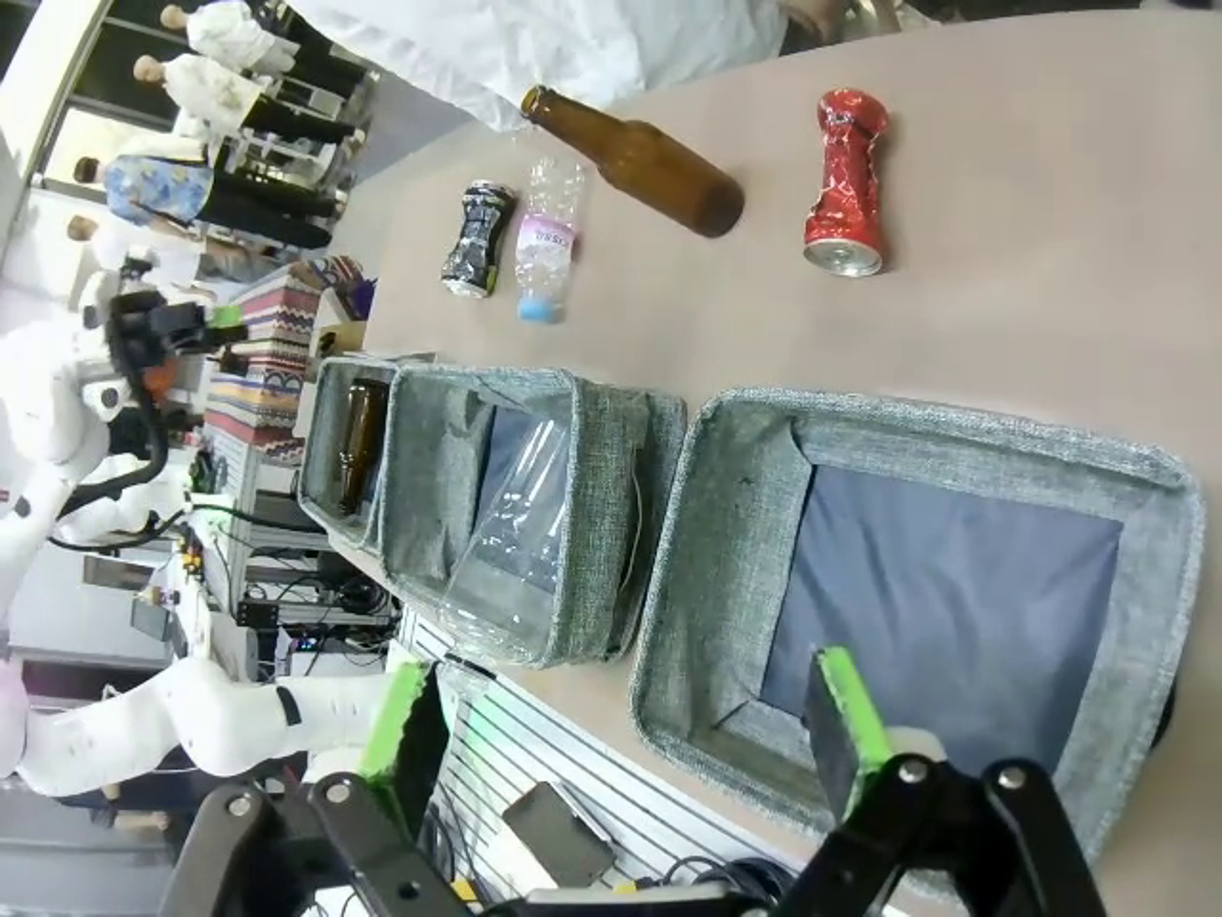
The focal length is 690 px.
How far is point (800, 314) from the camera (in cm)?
46.7
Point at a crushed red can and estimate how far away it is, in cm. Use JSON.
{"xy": [842, 224], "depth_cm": 39.5}
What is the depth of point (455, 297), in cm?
83.8
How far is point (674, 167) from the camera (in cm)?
46.1
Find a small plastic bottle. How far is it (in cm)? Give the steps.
Location: (558, 180)
Edge pixels: (520, 235), (573, 244)
Span in the image = sqrt((573 - 520)^2 + (244 - 235)^2) = 54 px
Physical span: about 5.3 cm
Depth = focal length * physical span / span in the image = 690 * 5.3 / 54 = 67.7 cm
